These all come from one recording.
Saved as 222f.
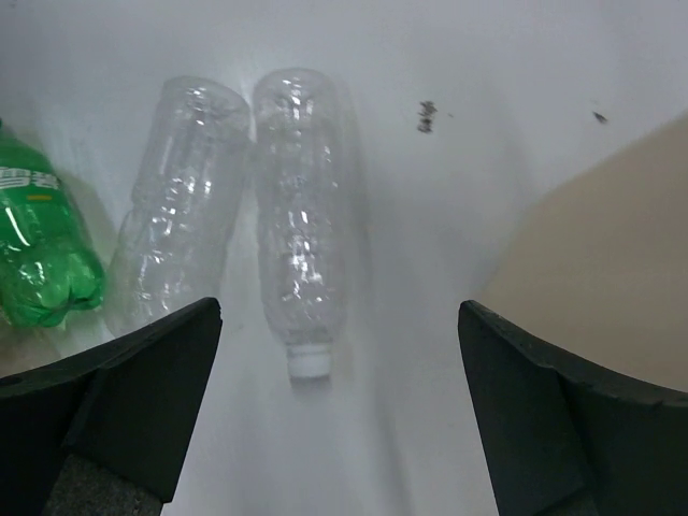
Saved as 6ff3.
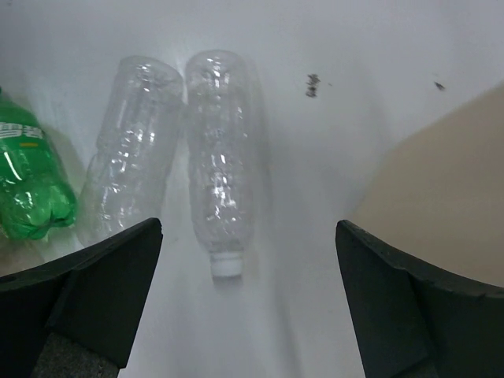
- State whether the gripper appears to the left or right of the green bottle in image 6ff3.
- right
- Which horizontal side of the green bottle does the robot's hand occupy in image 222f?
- right
